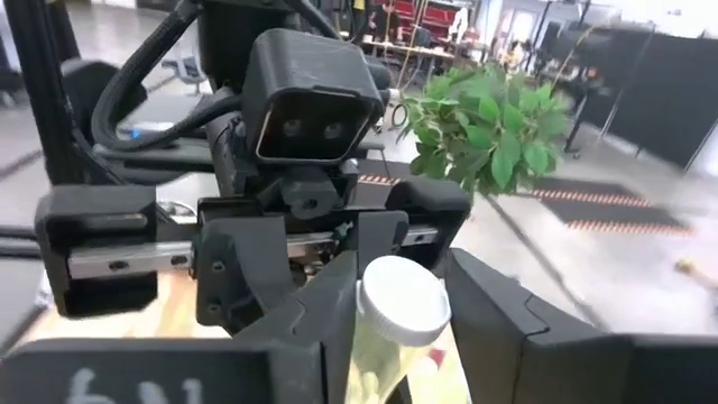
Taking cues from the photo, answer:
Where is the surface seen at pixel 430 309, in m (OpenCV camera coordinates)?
(0.018, 0.028, 0.097)

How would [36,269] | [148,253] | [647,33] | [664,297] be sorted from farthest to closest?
1. [647,33]
2. [664,297]
3. [36,269]
4. [148,253]

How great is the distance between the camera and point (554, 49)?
4280 mm

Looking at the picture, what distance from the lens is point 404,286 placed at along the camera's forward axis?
0.330 feet

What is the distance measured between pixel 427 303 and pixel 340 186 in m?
0.098

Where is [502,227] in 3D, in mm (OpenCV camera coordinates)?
(1058, 182, 2764)

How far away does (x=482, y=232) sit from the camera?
8.707ft

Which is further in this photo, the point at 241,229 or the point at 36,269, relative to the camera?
the point at 36,269

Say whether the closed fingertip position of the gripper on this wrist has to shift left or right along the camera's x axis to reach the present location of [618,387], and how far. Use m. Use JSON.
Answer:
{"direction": "right", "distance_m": 0.019}

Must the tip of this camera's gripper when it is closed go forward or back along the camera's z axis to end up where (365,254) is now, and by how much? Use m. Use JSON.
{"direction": "forward", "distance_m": 0.063}

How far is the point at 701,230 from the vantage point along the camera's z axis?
3.189 metres

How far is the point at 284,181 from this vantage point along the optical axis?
16.7cm

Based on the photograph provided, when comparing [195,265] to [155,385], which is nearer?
[155,385]

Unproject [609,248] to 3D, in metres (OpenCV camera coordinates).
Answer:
(1.847, 0.339, 2.701)

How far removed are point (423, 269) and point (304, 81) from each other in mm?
82

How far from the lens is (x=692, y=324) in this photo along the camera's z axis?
82.75 inches

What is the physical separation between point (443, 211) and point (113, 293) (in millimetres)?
161

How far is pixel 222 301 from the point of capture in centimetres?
15.8

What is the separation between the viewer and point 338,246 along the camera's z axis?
7.28 inches

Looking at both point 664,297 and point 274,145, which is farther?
point 664,297

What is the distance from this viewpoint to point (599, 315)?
2057 millimetres

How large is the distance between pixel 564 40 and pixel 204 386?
17.010ft

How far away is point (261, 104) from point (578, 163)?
4900 millimetres

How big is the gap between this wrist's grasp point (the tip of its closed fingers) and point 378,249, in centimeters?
6.5

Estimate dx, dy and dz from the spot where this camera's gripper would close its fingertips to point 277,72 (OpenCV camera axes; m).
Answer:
(-0.043, -0.068, 0.028)

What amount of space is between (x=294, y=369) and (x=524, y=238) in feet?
9.461

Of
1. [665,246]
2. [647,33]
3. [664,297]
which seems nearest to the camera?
[664,297]
